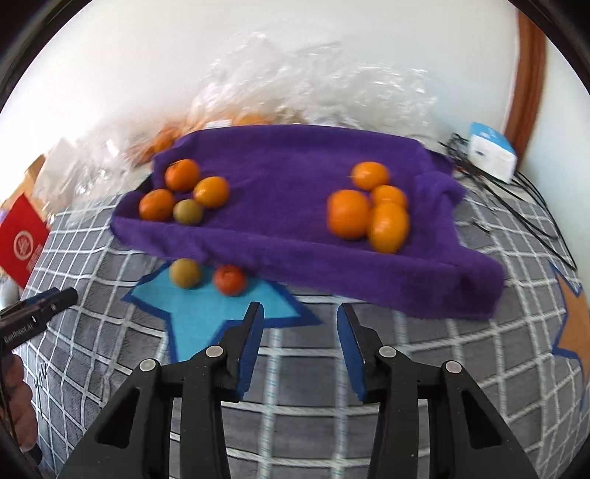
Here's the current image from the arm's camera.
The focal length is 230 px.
Query: For a 0.01 meters opening, is the small red fruit at (229, 279) narrow enough?
Result: no
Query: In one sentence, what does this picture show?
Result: A black gripper with blue-lined fingers faces a table with a grey checked cloth, where orange, red and greenish-brown round fruits sit on and in front of a purple cloth, with clear plastic bags behind.
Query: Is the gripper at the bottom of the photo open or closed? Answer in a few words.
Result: It is open.
Query: Calculate the distance from the small red fruit at (229, 279) to the blue star at (207, 313). A rough figure will do.
Result: 0.03 meters
Query: How do the purple towel at (280, 177) and the blue star at (207, 313) compare, which is closer to the camera?
Result: the blue star
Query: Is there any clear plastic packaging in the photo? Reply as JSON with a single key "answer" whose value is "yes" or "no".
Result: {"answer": "yes"}
